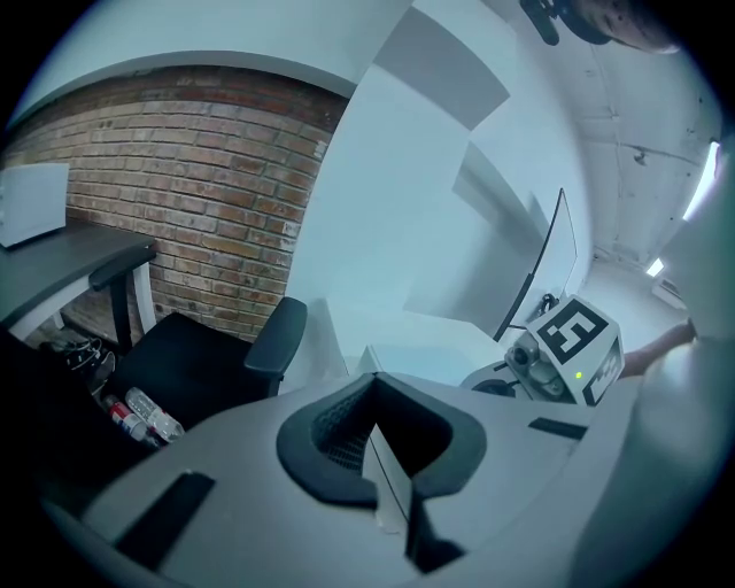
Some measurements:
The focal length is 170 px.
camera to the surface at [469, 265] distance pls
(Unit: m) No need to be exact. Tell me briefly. Seen from the camera, the surface at [469, 265] lies at a depth of 0.96 metres.
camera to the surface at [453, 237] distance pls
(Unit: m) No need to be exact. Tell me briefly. Seen from the camera, the surface at [453, 237] lies at a depth of 0.83 metres.
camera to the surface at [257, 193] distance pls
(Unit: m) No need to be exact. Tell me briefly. Seen from the camera, the surface at [257, 193] lies at a depth of 0.50 metres.
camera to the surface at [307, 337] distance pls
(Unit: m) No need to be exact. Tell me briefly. Seen from the camera, the surface at [307, 337] lies at a depth of 0.56 metres.
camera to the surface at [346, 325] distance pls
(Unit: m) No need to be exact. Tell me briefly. Seen from the camera, the surface at [346, 325] lies at a depth of 0.42 metres.
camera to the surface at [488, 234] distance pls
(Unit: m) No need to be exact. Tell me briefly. Seen from the camera, the surface at [488, 234] lies at a depth of 0.91 metres.
